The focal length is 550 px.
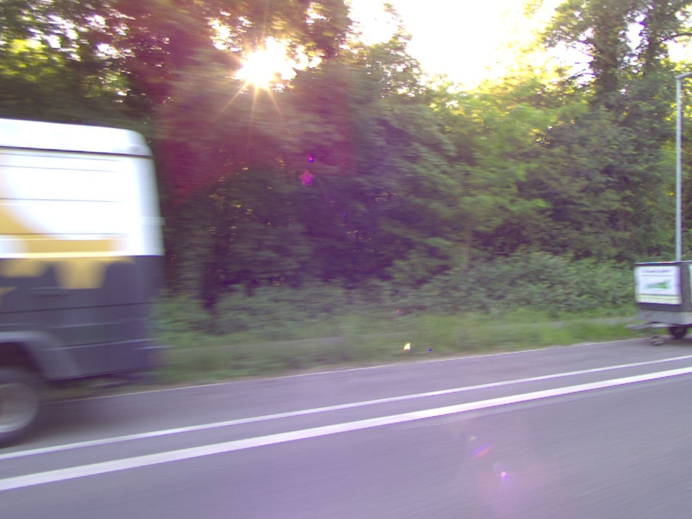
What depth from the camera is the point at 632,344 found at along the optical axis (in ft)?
32.7

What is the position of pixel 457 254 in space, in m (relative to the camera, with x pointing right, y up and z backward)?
(3.31, 0.14, -16.19)

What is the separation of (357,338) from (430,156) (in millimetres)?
7521

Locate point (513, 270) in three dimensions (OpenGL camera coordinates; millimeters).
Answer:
(5575, -356, -18055)

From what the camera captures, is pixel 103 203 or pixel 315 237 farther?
pixel 315 237

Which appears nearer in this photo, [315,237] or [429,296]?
[429,296]

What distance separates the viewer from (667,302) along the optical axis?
1040 cm

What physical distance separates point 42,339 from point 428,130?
13.3m

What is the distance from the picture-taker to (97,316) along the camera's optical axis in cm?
497

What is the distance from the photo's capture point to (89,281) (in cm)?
500

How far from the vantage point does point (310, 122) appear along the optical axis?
12.0 metres

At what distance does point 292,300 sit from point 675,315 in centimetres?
867

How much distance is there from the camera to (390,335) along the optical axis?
9.87 metres

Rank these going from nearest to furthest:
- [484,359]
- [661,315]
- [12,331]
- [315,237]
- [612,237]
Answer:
[12,331]
[484,359]
[661,315]
[315,237]
[612,237]

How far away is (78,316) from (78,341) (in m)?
0.22

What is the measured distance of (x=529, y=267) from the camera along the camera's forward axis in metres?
17.9

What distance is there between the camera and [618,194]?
23.4 m

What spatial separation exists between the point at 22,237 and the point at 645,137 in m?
22.9

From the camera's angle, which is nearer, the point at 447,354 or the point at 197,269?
the point at 447,354

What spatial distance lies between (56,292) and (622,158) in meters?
21.2

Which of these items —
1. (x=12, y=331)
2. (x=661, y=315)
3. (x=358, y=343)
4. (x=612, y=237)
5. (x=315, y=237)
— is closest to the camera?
(x=12, y=331)

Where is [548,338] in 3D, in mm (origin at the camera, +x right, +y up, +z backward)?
(4054, -1503, -10885)

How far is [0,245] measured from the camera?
4691mm
